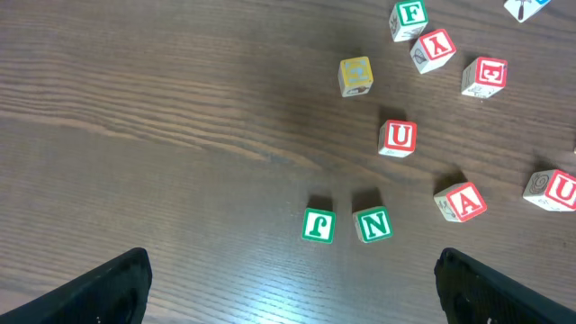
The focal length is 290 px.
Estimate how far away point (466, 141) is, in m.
0.318
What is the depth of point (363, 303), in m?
0.299
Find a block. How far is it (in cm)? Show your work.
Location: (551, 188)
Edges: (549, 170), (549, 210)
Size in the image = 210 - 170 = 40 px
Actual size ~ 4.1 cm
Depth = focal length * actual size / size in the image = 290 * 4.1 / 40 = 29.7 cm
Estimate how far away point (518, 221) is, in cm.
30.1
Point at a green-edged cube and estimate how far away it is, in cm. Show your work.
Location: (319, 219)
Edges: (303, 223), (334, 228)
Size in the image = sqrt((334 - 303)**2 + (228 - 223)**2) = 31 px
Actual size ~ 3.0 cm
Depth = focal length * actual size / size in the image = 290 * 3.0 / 31 = 28.1 cm
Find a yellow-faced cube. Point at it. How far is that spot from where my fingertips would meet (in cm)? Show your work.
Where the fingertips would meet: pixel (286, 266), depth ~ 9.5 cm
Yellow-faced cube: pixel (355, 72), depth ~ 30.7 cm
Forward = object depth - fingertip depth = 30.7 - 9.5 = 21.2 cm
Right of the fingertips ~ 6.9 cm
Down from the fingertips ~ -12.9 cm
Straight-line distance = sqrt(forward**2 + right**2 + down**2) = sqrt(21.2**2 + 6.9**2 + (-12.9)**2) = 25.8 cm
